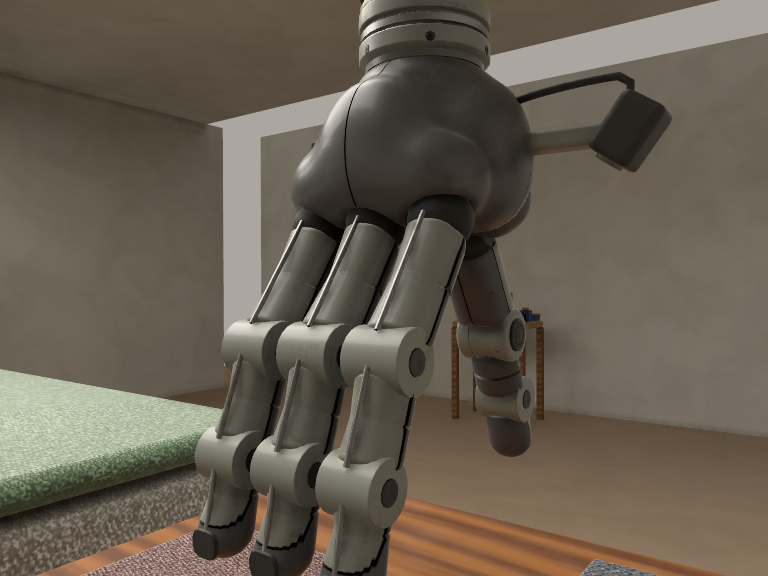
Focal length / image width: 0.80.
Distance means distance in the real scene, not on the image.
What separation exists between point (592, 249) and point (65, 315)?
14.305 ft

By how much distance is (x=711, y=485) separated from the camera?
10.726ft

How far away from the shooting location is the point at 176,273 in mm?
5968

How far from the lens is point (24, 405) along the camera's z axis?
5.835ft

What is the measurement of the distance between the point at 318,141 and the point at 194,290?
617.4cm

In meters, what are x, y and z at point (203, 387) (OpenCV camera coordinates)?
(-1.826, 1.007, 6.227)

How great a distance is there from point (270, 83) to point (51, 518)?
4.361 meters

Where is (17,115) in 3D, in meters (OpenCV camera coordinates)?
(-2.859, -1.345, 4.802)

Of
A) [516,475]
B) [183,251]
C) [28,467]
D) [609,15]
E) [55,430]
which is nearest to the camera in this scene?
[28,467]

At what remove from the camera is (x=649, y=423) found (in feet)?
15.448

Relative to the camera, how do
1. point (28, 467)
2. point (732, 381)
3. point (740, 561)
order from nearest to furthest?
point (28, 467) < point (740, 561) < point (732, 381)

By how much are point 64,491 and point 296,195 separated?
1161mm

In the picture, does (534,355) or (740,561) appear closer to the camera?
(740,561)

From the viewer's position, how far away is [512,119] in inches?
9.68

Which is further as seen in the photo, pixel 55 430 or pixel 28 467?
pixel 55 430

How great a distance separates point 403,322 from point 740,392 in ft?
16.145

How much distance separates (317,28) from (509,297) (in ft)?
13.075

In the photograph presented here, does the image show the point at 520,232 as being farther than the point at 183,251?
No

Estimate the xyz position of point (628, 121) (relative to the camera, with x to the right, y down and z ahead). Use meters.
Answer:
(0.090, -0.061, 0.226)

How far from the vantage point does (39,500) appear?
1.139m

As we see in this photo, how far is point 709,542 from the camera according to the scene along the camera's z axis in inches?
100.54

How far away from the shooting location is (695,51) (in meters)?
4.516

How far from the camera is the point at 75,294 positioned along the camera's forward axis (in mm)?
5172
